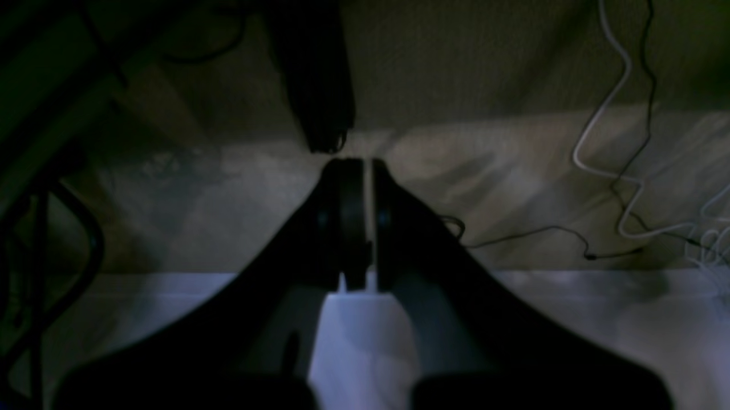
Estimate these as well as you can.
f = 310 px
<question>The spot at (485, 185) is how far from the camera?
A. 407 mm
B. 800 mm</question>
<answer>B.</answer>
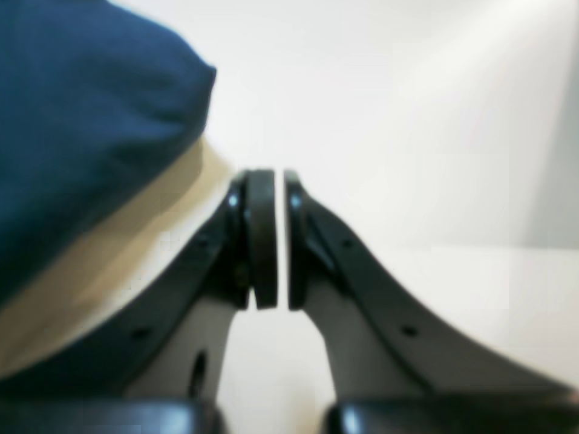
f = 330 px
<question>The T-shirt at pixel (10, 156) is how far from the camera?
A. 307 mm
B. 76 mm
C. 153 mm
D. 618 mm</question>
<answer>C.</answer>
